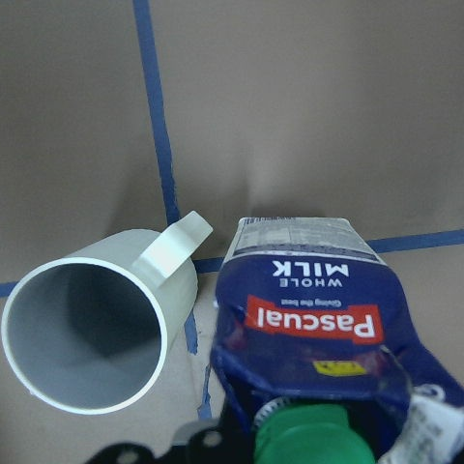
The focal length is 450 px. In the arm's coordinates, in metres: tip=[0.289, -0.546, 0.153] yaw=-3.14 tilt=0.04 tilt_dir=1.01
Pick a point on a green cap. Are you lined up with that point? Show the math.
Green cap: at (308, 430)
Spot straight below the gripper: (303, 287)
Gap right in the picture: about -0.003 m
Gap up in the picture: about 0.014 m (measured parallel to the ground, though from here the point appears below the landing spot)
Picture right, in the arm's axes = (cos(yaw), sin(yaw)) = (cos(-3.14), sin(-3.14)) = (-1.000, -0.002)
Picture up, in the arm's axes = (-sin(yaw), cos(yaw)) = (0.002, -1.000)
Move = gap right * picture right + gap up * picture up = -0.003 * (-1.000, -0.002) + 0.014 * (0.002, -1.000) = (0.003, -0.014) m
Target = tip + move = (0.289, -0.546) + (0.003, -0.014) = (0.292, -0.560) m
Distance to move = sqrt(0.003^2 + (-0.014)^2) = 0.014 m
Lined up (within 0.02 m)? 0.014 < 0.02, so yes
